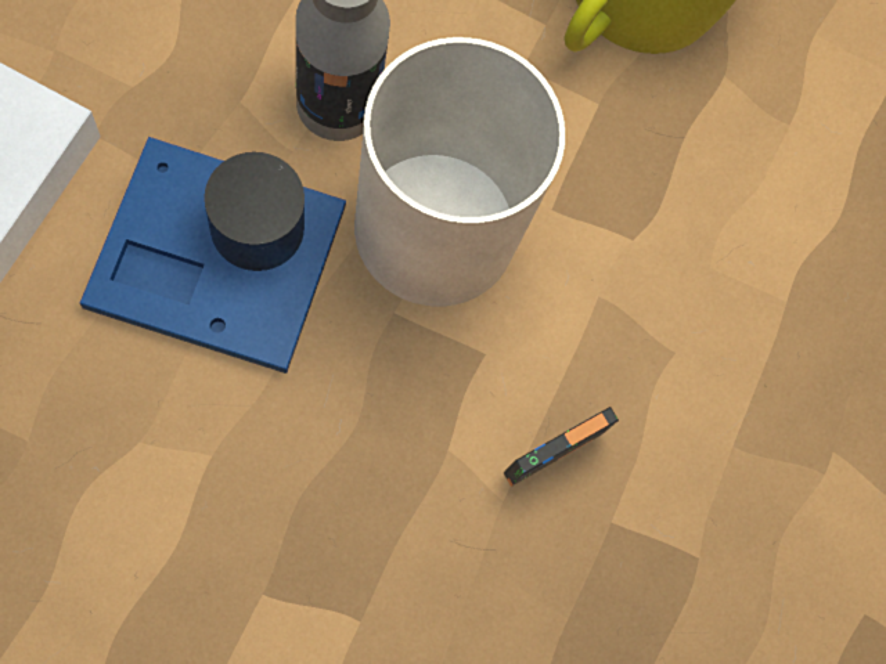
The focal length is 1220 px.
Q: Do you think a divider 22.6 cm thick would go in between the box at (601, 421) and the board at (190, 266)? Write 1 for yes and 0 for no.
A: 0
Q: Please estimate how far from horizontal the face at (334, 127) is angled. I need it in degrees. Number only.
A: 90
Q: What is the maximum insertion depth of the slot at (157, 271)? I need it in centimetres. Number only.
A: 0.8
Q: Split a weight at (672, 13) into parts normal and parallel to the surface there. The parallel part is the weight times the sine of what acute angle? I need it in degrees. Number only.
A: 88
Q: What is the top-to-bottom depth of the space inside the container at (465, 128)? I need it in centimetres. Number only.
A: 11.6
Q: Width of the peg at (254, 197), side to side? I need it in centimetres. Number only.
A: 4.7
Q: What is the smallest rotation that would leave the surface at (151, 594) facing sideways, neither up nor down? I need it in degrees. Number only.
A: 90
